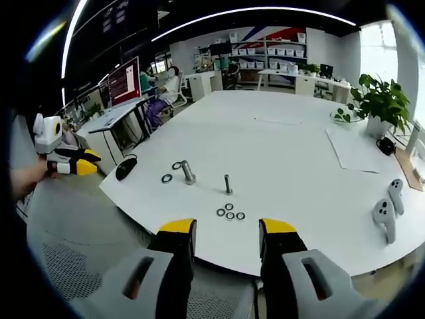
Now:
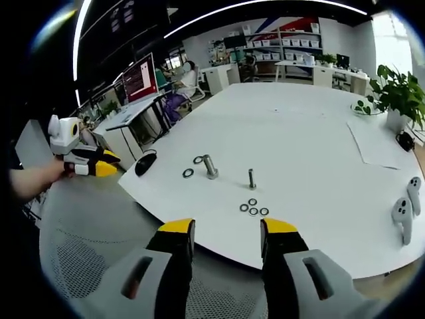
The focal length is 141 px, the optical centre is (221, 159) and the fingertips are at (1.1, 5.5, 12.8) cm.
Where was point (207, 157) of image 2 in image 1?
[185, 162]
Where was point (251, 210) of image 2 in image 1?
[227, 214]
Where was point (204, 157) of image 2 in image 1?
[182, 163]
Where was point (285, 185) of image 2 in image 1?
[262, 190]
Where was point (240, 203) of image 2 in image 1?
[217, 208]
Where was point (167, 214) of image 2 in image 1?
[146, 219]
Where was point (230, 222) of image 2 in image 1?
[207, 226]
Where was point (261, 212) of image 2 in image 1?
[238, 216]
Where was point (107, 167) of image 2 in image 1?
[88, 166]
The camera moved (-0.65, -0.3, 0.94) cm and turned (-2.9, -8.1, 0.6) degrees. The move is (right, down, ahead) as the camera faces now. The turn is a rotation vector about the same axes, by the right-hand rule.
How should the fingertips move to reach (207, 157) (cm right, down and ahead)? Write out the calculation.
In image 1: (185, 162)
Lens distortion: small
Without the rotation = (185, 162) rotated by (2.9, 8.1, -0.6) degrees = (206, 155)
Disparity in y = 155 - 157 = -2 px, too small to triangulate
Depth by eye: about 33.4 cm
Right of the camera = (x - centre x) * depth / focal length = (207 - 221) * 33.4 / 141 = -3.3 cm
Down from the camera = (y - centre y) * depth / focal length = (157 - 159) * 33.4 / 141 = -0.5 cm
From the fingertips = (right, down, depth) - fingertips = (-3.3, -0.5, 33.4) - (1.1, 5.5, 12.8) = (-4.4, -6.0, 20.6) cm
Between the fingers? no
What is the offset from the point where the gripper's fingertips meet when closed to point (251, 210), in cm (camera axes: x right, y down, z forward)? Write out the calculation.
In image 1: (227, 214)
Lens distortion: small
Without the rotation = (227, 214) rotated by (2.9, 8.1, -0.6) degrees = (247, 207)
Disparity in x = 247 - 251 = -4 px, too small to triangulate
Depth by eye: about 27.6 cm
Right of the camera: about 6.2 cm
Down from the camera: about 10.6 cm
From the fingertips = (right, down, depth) - fingertips = (6.2, 10.6, 27.6) - (1.1, 5.5, 12.8) = (5.1, 5.1, 14.8) cm
Between the fingers? no
